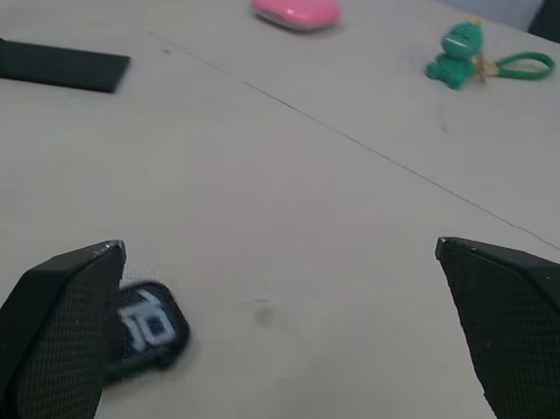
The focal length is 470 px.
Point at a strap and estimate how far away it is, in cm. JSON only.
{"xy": [520, 74], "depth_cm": 39.9}
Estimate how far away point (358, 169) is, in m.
0.271
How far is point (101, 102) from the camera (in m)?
0.292
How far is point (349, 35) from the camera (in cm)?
43.5
